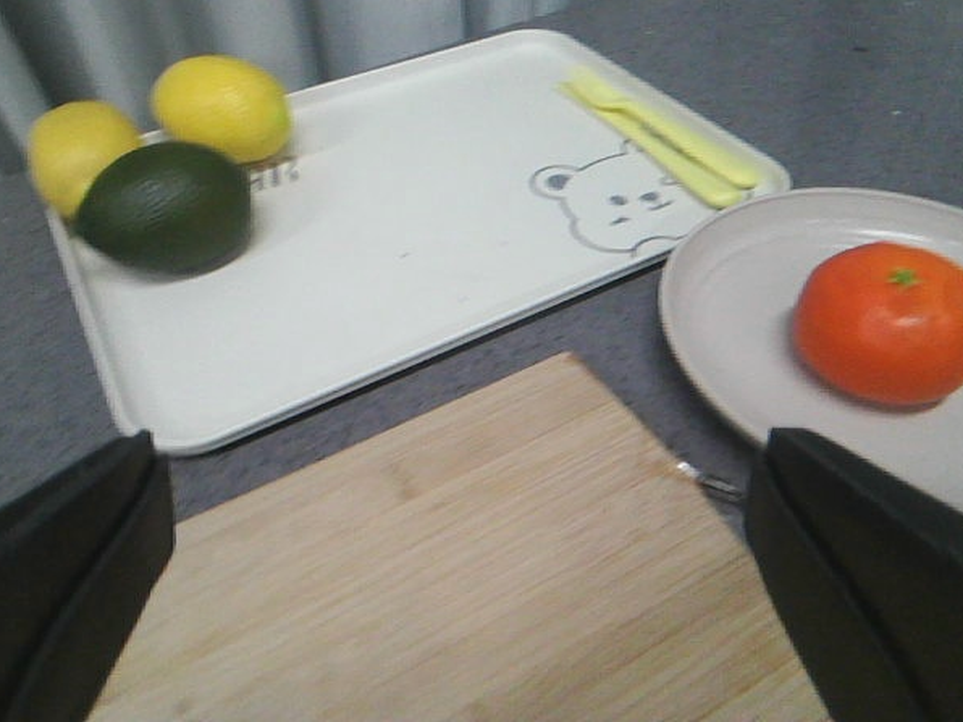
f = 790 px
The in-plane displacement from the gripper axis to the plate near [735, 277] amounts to 14 centimetres to the right and 6 centimetres down.
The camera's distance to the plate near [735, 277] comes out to 40 centimetres.
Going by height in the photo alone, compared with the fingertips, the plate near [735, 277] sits higher.
